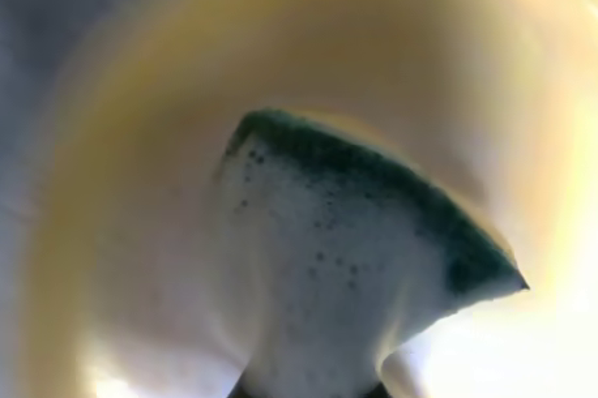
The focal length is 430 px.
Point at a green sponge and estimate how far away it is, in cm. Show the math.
Pixel: (358, 240)
Edges: (220, 162), (391, 352)
Span in the image = sqrt((391 - 220)^2 + (352 - 162)^2) = 256 px
Actual span: about 5.5 cm
Depth = focal length * actual span / span in the image = 430 * 5.5 / 256 = 9.2 cm
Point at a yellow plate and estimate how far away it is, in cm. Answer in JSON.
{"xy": [123, 240], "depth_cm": 10.1}
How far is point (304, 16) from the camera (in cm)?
9.6
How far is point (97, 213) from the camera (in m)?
0.10
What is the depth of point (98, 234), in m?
0.10
